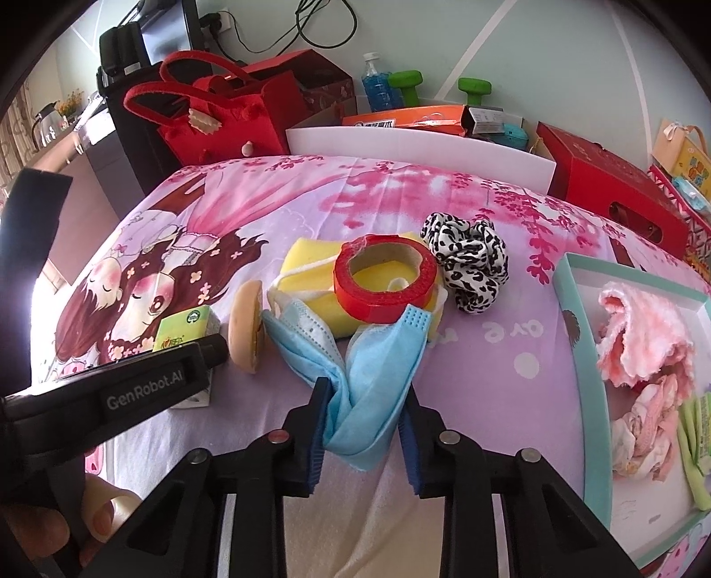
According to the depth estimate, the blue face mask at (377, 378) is 10.4cm from the camera.
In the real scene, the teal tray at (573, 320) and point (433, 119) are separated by 30.2cm, point to point.
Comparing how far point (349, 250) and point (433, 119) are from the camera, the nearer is point (349, 250).
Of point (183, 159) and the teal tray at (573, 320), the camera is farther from point (183, 159).
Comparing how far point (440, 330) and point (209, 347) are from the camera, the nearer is point (209, 347).
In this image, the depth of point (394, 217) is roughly 23.8cm.
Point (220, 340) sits 15.3cm from the camera.
